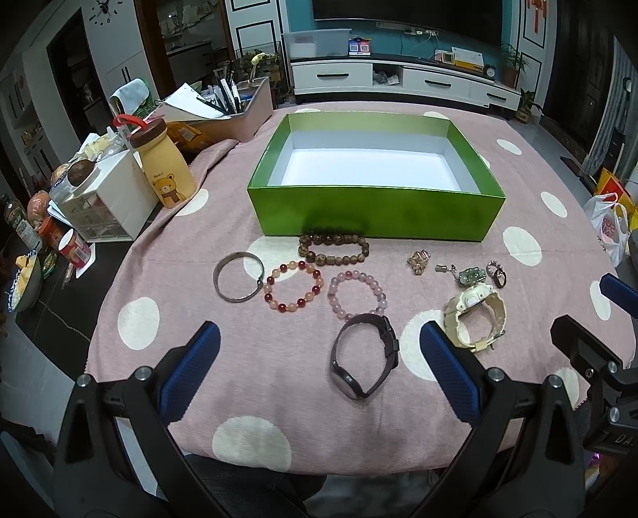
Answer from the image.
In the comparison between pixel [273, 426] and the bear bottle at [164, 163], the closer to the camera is pixel [273, 426].
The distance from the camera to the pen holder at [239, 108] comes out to 42.9 centimetres.
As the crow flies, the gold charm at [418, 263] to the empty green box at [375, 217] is 6.5 centimetres.
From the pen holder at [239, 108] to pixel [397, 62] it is 163.4 centimetres.
